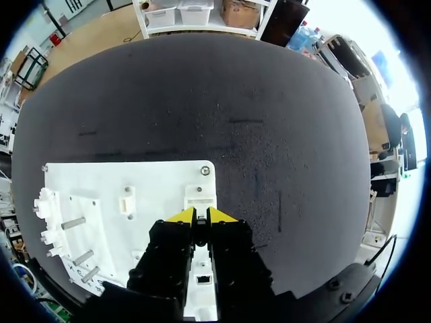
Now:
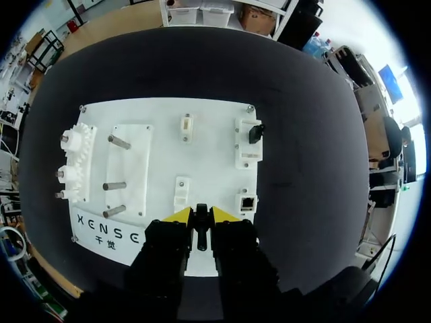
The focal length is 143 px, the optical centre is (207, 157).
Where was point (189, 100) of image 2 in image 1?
[129, 165]
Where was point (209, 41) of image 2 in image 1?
[160, 60]
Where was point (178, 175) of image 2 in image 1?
[132, 250]
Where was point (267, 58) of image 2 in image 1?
[241, 71]
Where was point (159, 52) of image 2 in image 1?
[103, 90]
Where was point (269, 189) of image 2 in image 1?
hidden
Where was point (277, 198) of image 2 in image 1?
hidden
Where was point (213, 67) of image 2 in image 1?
[160, 104]
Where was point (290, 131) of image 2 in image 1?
[270, 183]
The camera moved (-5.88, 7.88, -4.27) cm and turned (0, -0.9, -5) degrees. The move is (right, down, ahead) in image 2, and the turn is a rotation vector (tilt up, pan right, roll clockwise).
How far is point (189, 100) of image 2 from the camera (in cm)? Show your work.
In image 1: (129, 165)
Lens distortion: too large to triangulate
Estimated depth ≈ 18.3 cm
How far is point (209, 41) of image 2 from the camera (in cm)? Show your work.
In image 1: (160, 60)
Lens distortion: too large to triangulate
Estimated depth ≈ 21.3 cm
